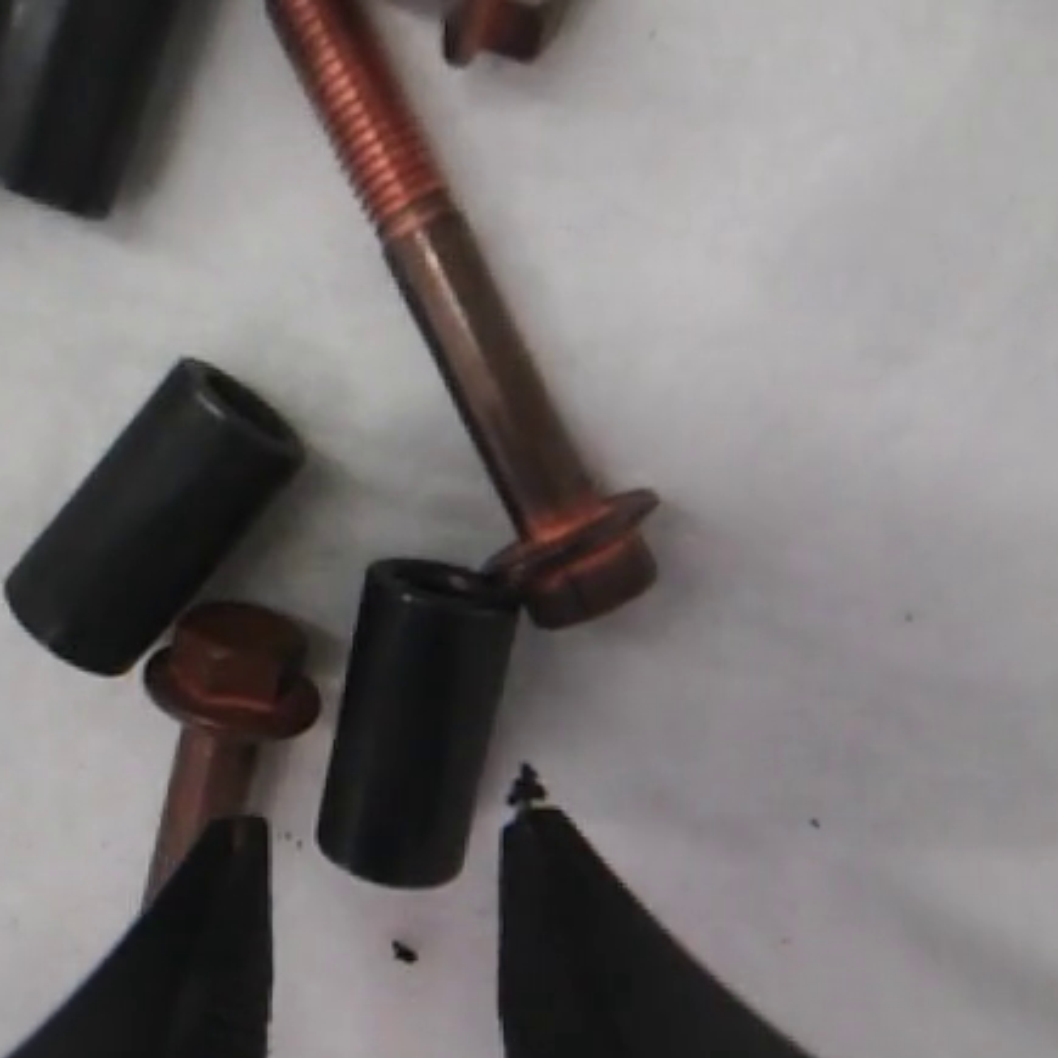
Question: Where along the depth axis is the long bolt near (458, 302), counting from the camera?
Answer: About 12.5 cm.

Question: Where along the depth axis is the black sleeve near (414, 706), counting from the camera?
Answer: About 12.9 cm.

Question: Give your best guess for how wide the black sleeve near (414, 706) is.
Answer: About 1.7 cm.

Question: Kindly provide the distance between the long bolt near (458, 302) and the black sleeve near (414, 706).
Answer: About 4.3 cm.

